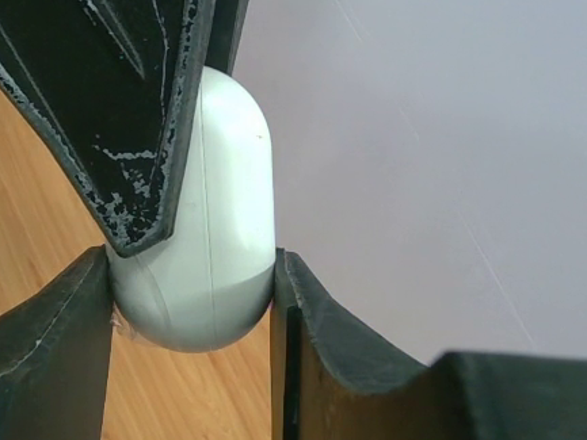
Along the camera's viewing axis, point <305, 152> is 60.5 centimetres out.
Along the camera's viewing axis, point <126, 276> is 12.7 centimetres out.
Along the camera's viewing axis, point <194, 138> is 12.0 centimetres out.
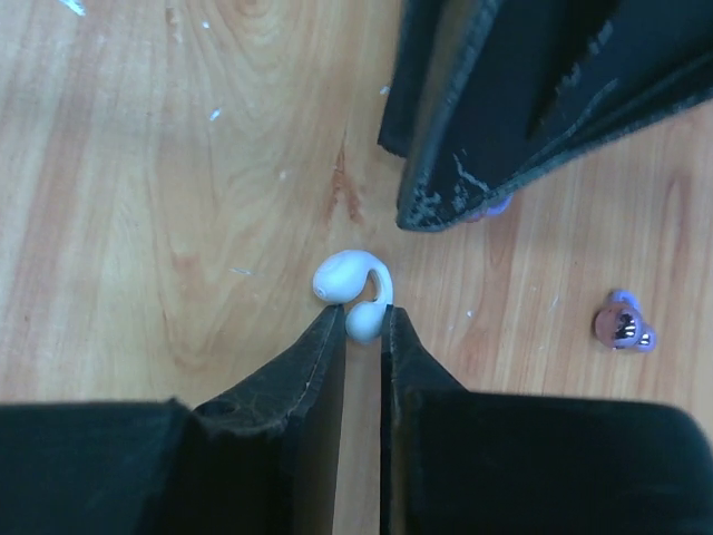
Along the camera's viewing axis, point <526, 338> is 18.2 centimetres out.
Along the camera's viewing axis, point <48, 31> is 12.3 centimetres out.
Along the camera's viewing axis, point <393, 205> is 15.9 centimetres out.
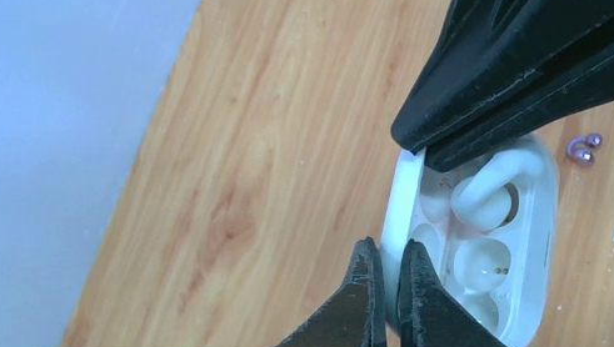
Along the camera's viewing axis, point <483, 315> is 13.5 centimetres out.
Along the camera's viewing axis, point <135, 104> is 62.0 centimetres out.
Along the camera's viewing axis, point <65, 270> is 59.7 centimetres out.
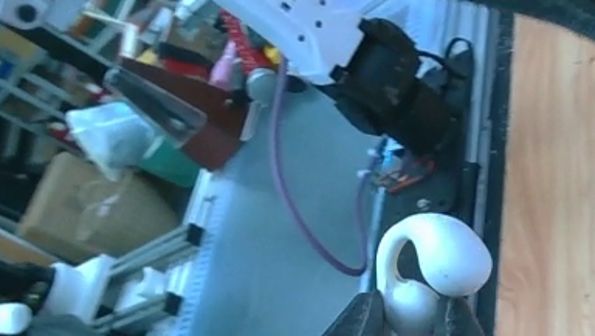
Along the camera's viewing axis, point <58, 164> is 391.9 centimetres out.
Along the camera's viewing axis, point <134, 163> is 334.3 centimetres out.
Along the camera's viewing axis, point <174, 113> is 105.3 centimetres out.
